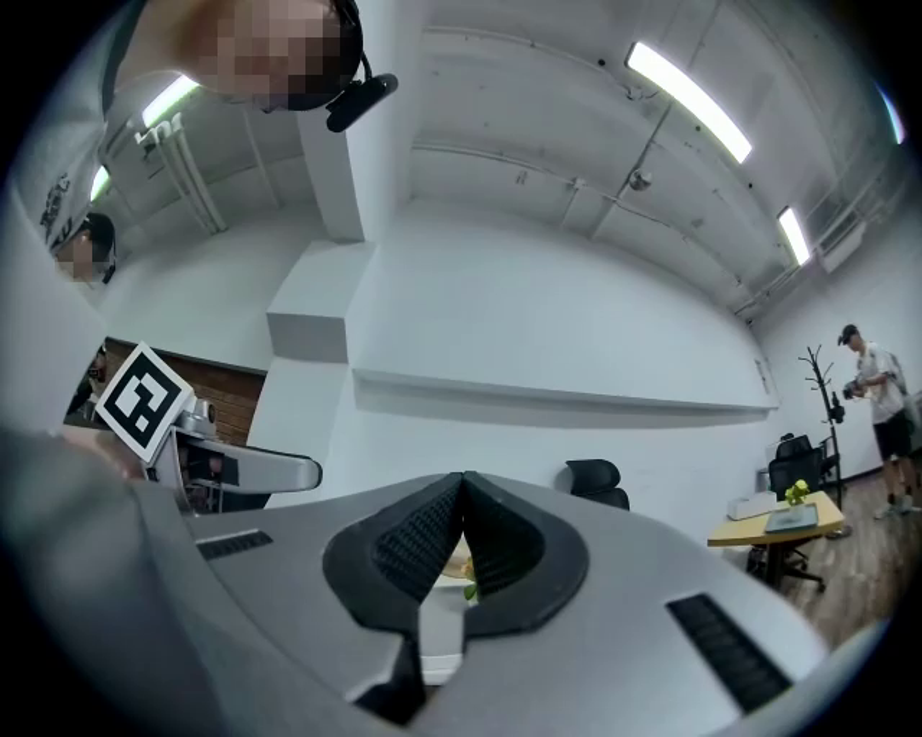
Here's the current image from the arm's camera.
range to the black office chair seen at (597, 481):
89.2 cm
